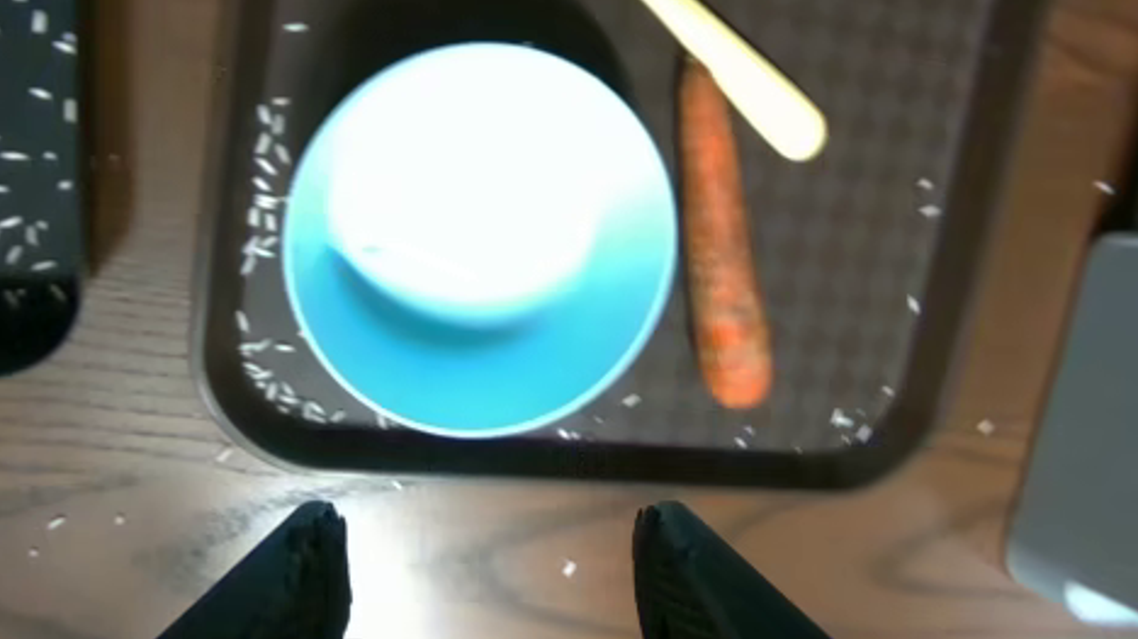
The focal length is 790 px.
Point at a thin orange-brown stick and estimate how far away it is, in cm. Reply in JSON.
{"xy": [725, 287], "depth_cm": 28.5}
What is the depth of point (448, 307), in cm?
28.5
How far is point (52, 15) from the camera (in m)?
0.242
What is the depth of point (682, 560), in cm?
7.7
